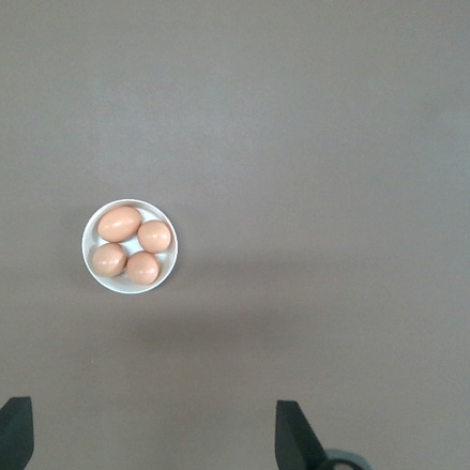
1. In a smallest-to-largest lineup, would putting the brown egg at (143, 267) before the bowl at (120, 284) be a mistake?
no
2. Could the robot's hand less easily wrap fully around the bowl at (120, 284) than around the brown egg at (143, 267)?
yes
